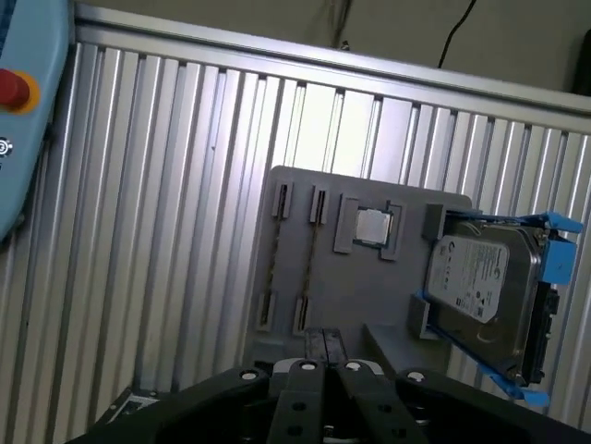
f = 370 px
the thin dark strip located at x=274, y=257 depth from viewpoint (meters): 0.361
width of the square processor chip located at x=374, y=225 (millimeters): 31
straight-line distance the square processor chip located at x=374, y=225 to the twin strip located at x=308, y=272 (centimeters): 7.9
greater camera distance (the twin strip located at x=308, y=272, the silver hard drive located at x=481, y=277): twin strip
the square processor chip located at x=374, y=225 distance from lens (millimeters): 355
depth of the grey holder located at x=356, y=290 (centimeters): 36.7
